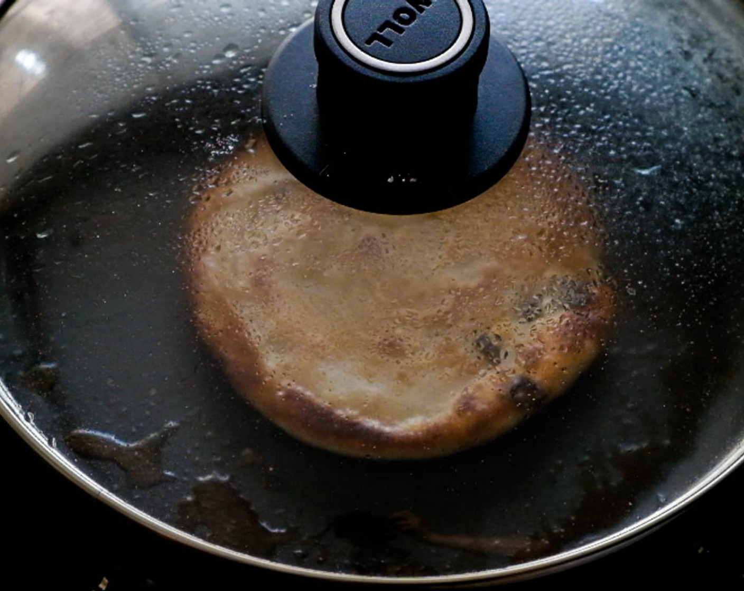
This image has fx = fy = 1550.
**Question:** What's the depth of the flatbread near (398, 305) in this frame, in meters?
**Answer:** About 0.554 m.

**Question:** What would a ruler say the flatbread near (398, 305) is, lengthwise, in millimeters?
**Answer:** About 150 mm.

